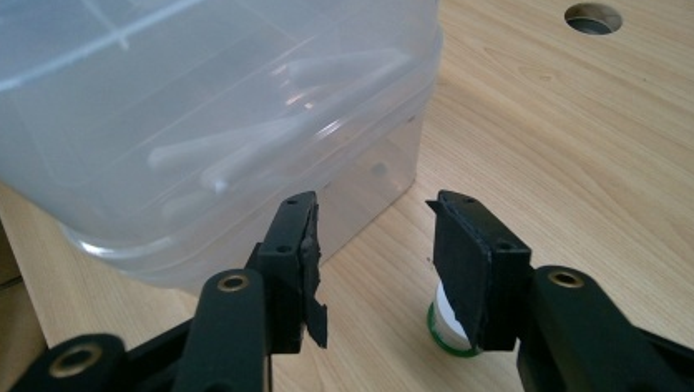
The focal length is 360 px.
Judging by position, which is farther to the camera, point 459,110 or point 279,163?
point 459,110

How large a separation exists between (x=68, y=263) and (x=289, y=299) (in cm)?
27.4

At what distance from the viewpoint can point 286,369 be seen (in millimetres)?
212

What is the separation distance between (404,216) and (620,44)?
0.261 metres

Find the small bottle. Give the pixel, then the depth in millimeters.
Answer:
(447, 326), 169 millimeters

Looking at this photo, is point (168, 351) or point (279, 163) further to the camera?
point (279, 163)

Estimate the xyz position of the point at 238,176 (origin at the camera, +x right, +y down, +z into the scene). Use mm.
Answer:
(-42, -7, 138)

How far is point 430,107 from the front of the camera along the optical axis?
305 millimetres

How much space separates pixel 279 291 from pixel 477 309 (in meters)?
0.042

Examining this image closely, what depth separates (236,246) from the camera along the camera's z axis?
153mm

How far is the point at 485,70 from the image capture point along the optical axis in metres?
0.321

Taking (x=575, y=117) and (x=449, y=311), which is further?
(x=575, y=117)

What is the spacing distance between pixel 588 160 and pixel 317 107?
0.222 m

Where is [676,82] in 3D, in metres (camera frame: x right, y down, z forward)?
(0.268, -0.093, 0.293)

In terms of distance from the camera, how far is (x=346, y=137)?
0.164 m

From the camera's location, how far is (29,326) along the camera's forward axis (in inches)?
10.17

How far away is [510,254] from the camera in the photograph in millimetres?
71

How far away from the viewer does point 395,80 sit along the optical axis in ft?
0.547
